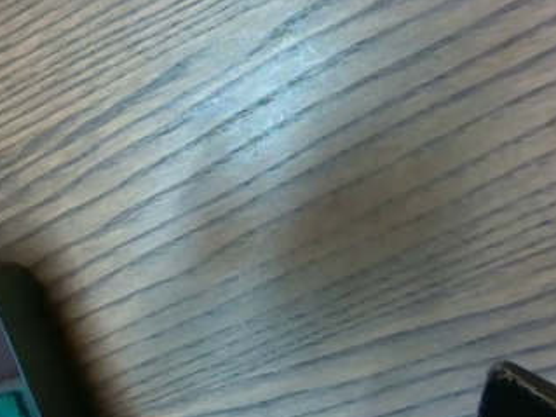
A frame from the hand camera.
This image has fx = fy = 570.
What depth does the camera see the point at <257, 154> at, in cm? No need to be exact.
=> 21 centimetres.
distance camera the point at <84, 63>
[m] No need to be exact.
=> 0.21 metres.
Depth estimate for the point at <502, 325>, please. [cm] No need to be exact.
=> 21 centimetres.
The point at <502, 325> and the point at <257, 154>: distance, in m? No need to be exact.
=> 0.11 metres.
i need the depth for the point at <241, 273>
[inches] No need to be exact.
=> 8 inches.
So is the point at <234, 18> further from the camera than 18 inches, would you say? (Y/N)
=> N.
